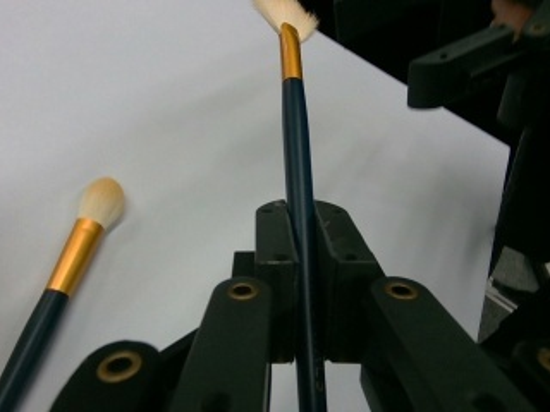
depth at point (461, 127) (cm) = 46.0
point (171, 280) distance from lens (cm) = 21.7
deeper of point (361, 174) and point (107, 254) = point (361, 174)
